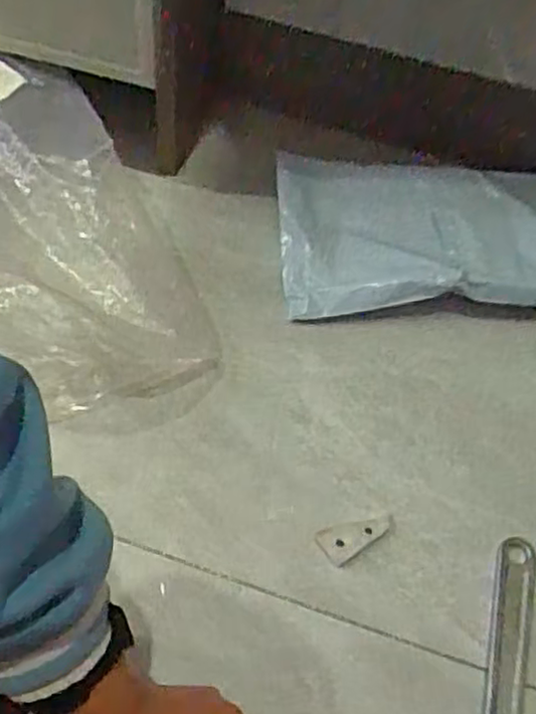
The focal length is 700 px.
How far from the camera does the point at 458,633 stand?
47.9 centimetres

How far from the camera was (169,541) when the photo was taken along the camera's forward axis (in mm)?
490

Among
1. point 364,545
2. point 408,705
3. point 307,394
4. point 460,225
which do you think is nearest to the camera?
point 408,705

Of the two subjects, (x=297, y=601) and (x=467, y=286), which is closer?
(x=297, y=601)

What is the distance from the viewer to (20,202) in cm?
57.4

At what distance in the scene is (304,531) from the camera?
1.659ft

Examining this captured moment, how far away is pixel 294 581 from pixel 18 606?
0.885 feet

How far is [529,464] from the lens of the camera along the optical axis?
570 mm

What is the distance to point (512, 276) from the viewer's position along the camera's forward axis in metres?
0.639

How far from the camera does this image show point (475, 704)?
44.5cm

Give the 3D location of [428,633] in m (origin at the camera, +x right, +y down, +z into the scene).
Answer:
(0.112, 0.192, 0.475)

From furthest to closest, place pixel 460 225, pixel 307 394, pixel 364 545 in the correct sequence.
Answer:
pixel 460 225
pixel 307 394
pixel 364 545

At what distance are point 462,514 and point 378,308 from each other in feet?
0.622

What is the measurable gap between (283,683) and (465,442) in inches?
9.62

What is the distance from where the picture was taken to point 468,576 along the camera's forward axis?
0.507m

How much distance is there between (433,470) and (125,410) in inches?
9.74

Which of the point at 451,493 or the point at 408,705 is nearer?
the point at 408,705

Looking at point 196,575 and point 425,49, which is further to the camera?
point 425,49

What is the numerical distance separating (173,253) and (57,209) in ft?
0.381

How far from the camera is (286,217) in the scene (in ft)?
2.168

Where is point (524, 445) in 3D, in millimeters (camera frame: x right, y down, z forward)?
(204, 74, 580)

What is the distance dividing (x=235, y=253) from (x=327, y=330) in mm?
121

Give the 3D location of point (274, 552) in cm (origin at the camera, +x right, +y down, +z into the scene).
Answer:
(0.5, 14.3, 49.7)
